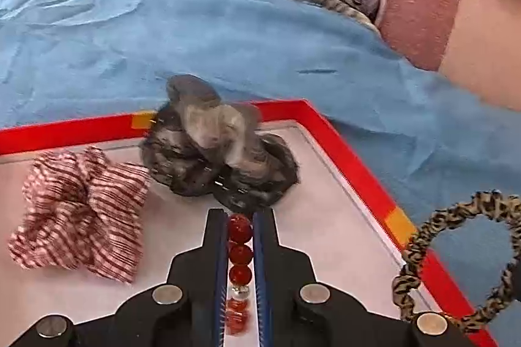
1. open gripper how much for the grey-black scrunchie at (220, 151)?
Looks like 9.3 cm.
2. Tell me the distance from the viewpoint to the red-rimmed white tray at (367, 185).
The depth is 26.2 cm.
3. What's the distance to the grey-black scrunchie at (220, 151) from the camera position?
The camera is 19.6 cm from the grey-black scrunchie at (220, 151).
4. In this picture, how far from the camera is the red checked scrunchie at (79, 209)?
Roughly 18.1 cm.
